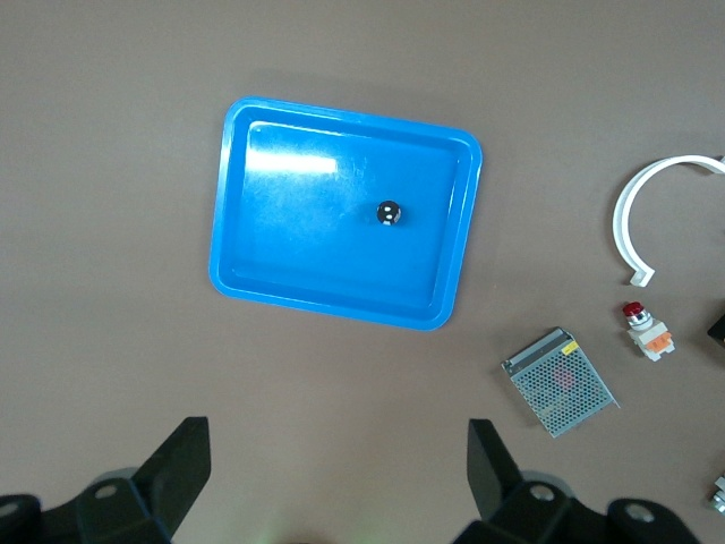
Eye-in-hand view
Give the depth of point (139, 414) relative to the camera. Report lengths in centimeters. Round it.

66 centimeters

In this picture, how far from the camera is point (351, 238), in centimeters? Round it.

61 centimeters

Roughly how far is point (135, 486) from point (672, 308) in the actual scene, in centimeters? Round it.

69 centimeters

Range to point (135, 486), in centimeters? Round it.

11 centimeters

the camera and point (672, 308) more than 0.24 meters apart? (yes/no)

Yes

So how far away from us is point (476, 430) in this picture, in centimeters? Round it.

14 centimeters

